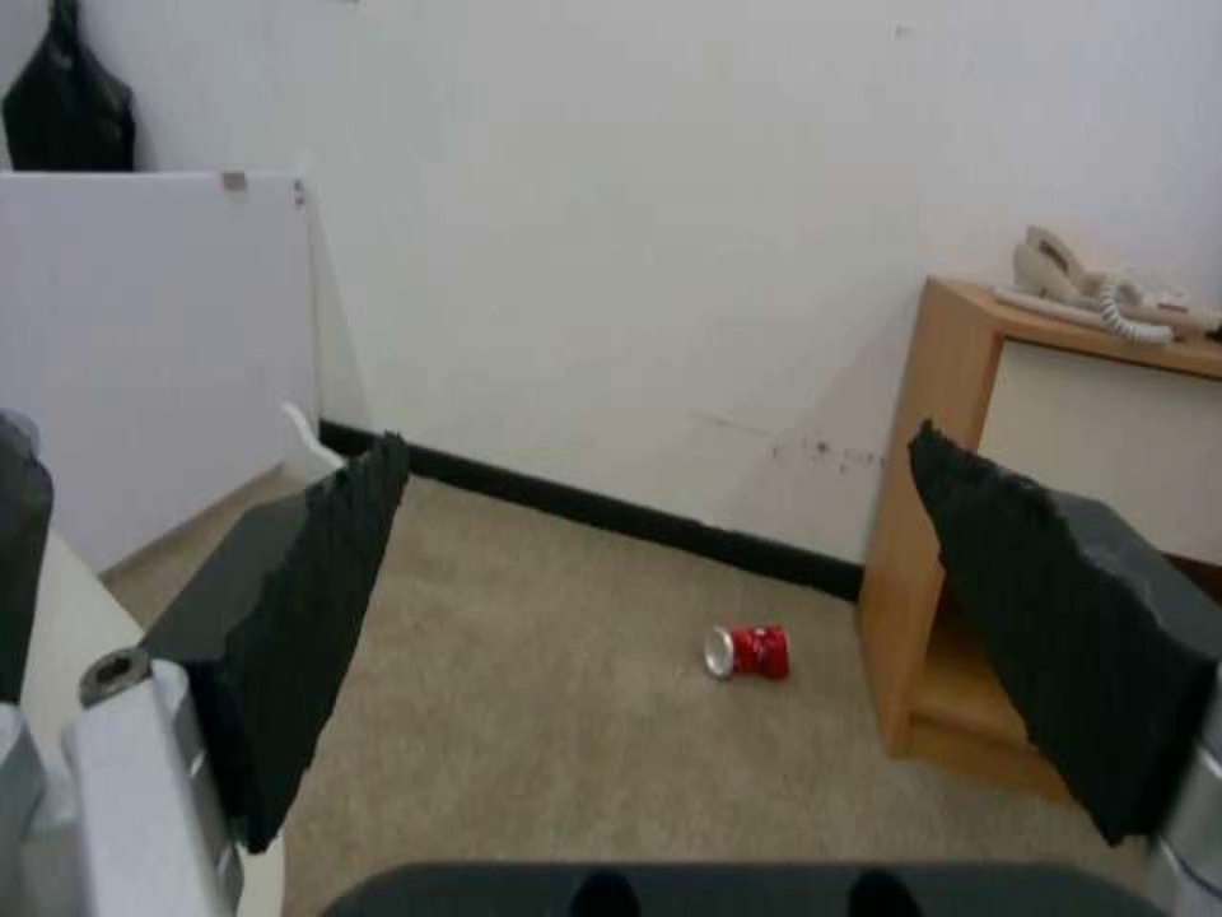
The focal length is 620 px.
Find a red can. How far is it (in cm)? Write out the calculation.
Position in the image: (750, 653)
Opposite edges: (704, 652), (788, 652)
Size in pixels = 788 − 704 = 84 px
True size ≈ 12.1 cm
Depth = focal length × true size / size in pixels = 620 × 12.1 / 84 = 89.3 cm
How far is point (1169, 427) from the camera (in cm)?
63.8
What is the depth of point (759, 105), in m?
0.943
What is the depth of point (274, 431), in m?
1.135
